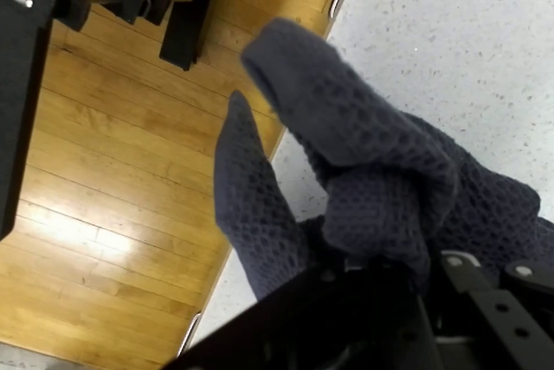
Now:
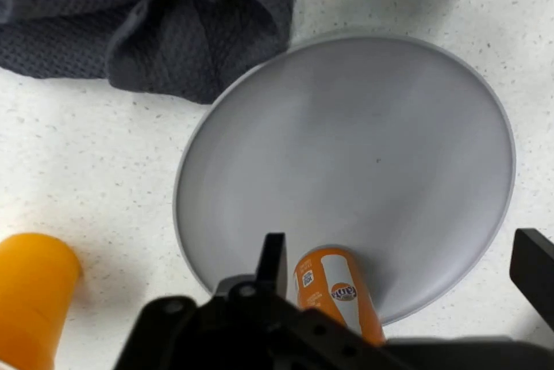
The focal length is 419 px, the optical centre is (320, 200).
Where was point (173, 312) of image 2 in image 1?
on the gripper
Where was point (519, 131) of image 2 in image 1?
out of view
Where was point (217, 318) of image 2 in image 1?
on the gripper
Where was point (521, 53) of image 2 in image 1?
out of view
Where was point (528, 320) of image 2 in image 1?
out of view
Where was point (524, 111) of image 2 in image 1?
out of view
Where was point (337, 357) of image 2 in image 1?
on the gripper
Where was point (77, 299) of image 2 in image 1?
out of view
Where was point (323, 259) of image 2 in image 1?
out of view
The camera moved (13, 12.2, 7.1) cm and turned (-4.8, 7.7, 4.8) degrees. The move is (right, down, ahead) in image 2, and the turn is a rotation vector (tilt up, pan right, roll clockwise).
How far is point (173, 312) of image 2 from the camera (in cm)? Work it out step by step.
In image 1: it moves with the camera, so can't triangulate
Depth ≈ 10.3 cm
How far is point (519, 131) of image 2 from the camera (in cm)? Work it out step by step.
In image 1: out of view, so can't triangulate
Depth ≈ 33.4 cm
